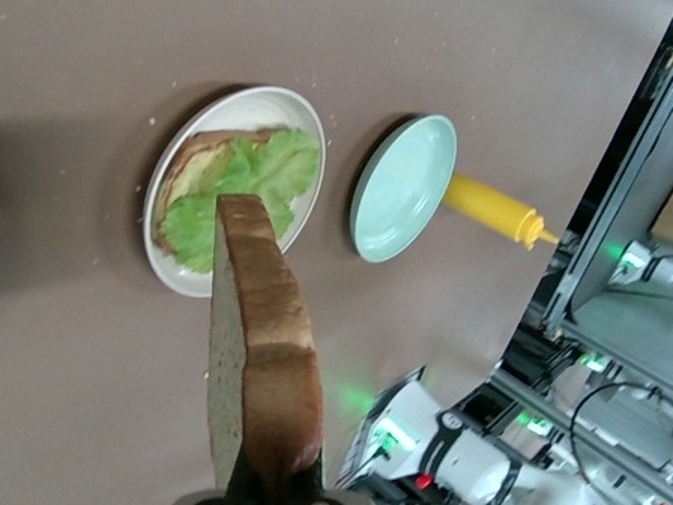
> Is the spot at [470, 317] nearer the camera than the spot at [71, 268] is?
No.
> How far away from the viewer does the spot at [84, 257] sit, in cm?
43.8 centimetres.
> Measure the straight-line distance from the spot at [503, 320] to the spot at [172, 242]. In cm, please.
127.7 centimetres.
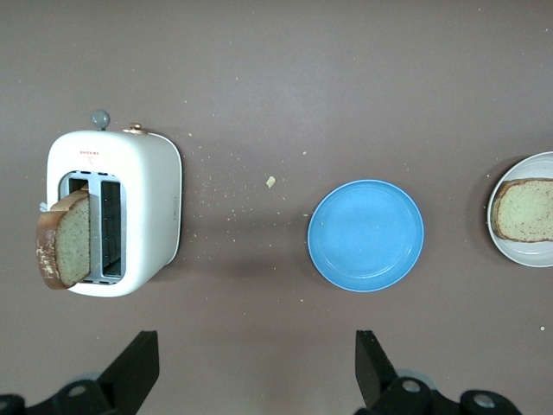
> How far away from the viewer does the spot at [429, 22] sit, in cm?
52.8 centimetres.
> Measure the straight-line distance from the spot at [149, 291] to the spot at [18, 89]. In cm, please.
41.0 centimetres.
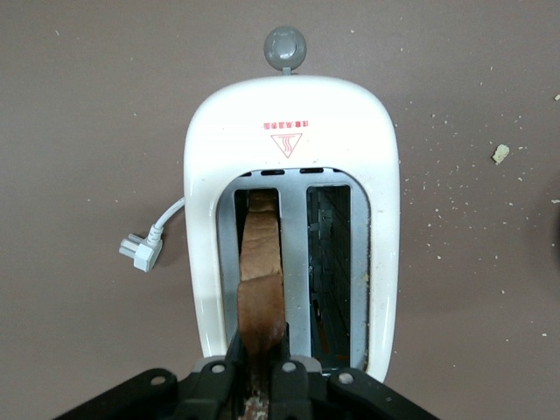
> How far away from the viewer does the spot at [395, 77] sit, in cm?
33.1 centimetres.
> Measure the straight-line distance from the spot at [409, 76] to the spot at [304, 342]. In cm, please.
26.8 centimetres.
